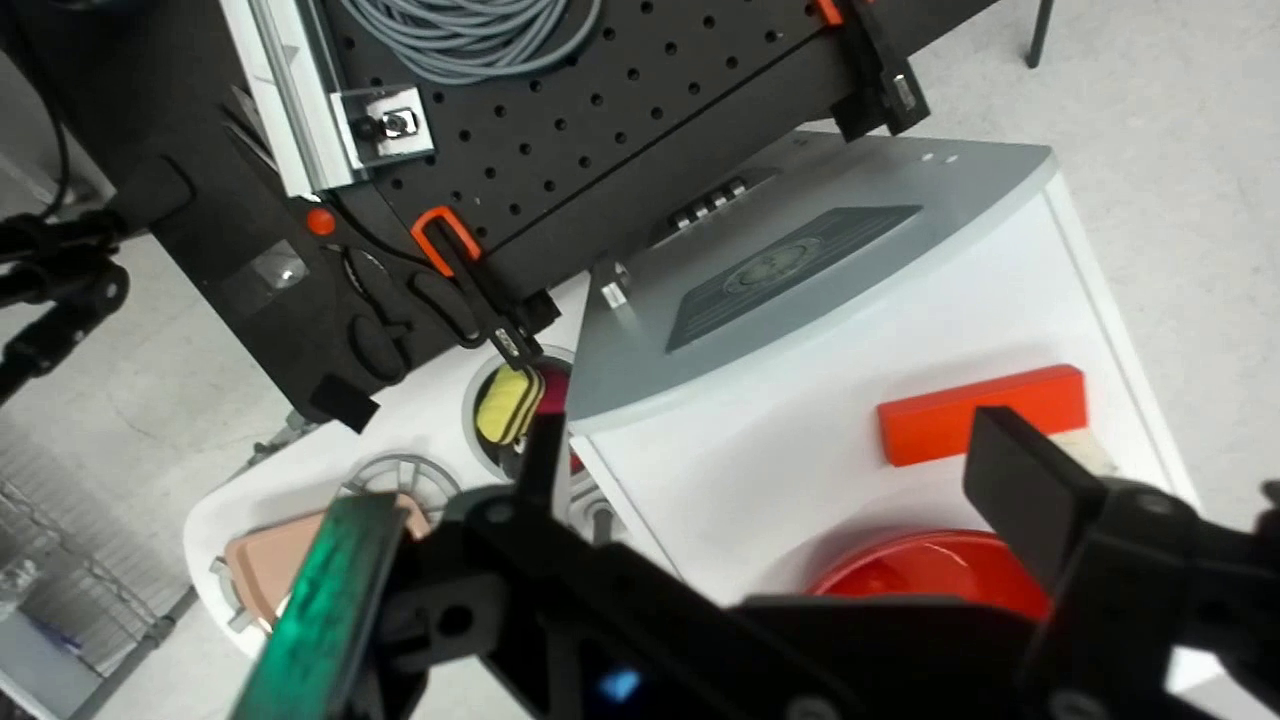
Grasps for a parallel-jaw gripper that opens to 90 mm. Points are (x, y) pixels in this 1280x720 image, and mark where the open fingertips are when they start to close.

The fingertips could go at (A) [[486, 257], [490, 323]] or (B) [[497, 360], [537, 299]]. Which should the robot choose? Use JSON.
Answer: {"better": "B", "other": "too_narrow"}

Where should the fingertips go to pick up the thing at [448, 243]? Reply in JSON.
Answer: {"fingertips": [[463, 299], [502, 270]]}

